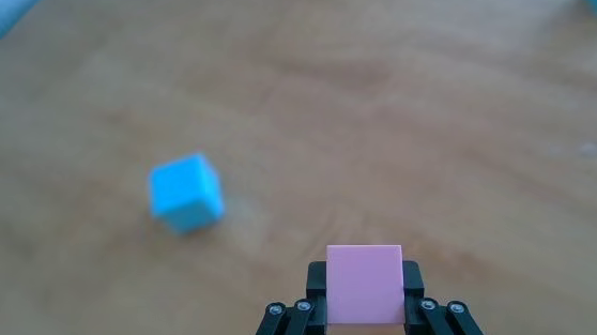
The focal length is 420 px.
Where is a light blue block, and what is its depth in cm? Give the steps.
Pixel: (186, 199)
Endpoints: (174, 161), (196, 228)
Apparent size = √((196 - 174)² + (228 - 161)²) = 71 px
Physical size ≈ 4.2 cm
Depth = focal length · physical size / apparent size = 420 · 4.2 / 71 = 24.8 cm
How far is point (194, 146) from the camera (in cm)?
28.8
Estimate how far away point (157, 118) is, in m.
0.305
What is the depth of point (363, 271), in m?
0.157
